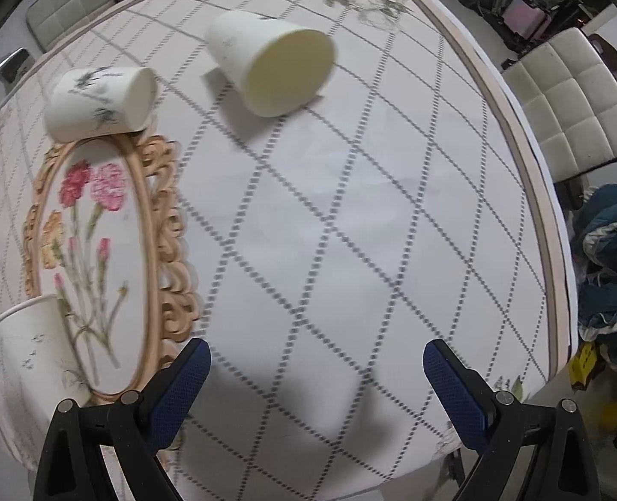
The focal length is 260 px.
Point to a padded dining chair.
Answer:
(576, 104)

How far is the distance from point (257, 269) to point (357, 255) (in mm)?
66

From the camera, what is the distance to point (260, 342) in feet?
0.532

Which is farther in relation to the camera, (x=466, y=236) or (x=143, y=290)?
(x=466, y=236)

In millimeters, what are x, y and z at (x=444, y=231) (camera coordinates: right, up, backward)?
(103, 16, -181)

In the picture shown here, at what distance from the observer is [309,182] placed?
0.177m

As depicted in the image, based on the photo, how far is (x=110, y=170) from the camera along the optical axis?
167 mm

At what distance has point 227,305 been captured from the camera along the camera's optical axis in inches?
6.43

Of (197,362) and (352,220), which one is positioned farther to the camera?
(352,220)

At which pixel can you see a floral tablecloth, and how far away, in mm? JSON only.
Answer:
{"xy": [318, 216], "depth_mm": 174}

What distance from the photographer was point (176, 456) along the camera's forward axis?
0.144 metres

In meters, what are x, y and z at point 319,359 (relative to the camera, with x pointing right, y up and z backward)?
(0.007, -0.072, -0.164)

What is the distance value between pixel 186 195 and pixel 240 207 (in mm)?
42

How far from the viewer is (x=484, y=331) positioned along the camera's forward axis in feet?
0.572

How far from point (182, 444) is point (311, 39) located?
300 mm

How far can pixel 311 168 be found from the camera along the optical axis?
0.584 ft

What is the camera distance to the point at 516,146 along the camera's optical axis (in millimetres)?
199

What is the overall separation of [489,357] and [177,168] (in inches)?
11.47

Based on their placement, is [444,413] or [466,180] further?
[466,180]
